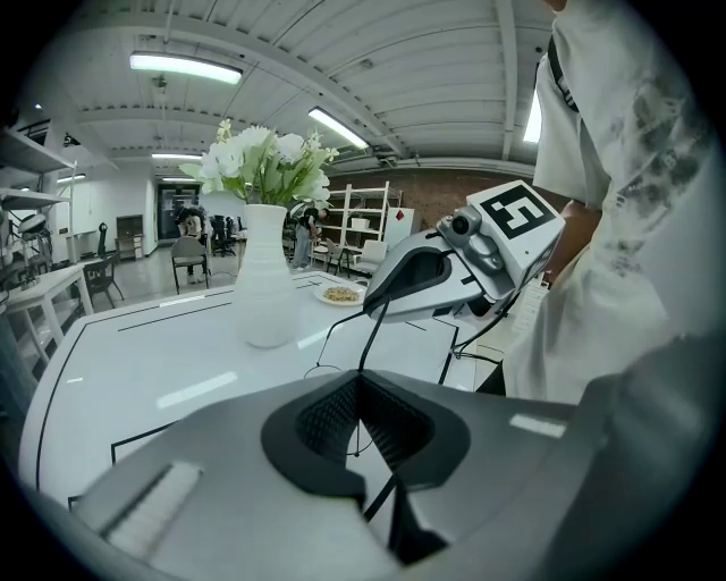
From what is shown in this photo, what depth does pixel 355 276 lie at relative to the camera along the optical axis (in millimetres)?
3673

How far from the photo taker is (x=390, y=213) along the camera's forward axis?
3145mm

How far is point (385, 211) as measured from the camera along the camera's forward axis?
325.4 cm

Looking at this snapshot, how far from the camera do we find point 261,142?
0.463 feet

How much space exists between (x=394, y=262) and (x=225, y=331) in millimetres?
301

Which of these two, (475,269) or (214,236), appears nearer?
(475,269)

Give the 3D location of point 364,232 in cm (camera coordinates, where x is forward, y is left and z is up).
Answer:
(361.1, -17.0, 119.4)

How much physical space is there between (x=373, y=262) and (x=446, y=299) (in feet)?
10.449

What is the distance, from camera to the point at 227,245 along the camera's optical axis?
156.34 inches

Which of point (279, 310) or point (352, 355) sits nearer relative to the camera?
point (279, 310)

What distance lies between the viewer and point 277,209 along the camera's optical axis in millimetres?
194

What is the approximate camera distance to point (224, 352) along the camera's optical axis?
209 mm

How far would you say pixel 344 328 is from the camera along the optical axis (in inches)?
12.87

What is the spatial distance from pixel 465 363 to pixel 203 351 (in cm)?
43.0

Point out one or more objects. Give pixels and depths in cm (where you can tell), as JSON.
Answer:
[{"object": "white vase", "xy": [262, 288], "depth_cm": 20.3}, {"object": "glasses", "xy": [371, 337]}]

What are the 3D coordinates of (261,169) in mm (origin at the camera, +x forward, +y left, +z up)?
(167, 116, 142)

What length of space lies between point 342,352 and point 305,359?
58mm

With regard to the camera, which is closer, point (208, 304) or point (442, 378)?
point (442, 378)
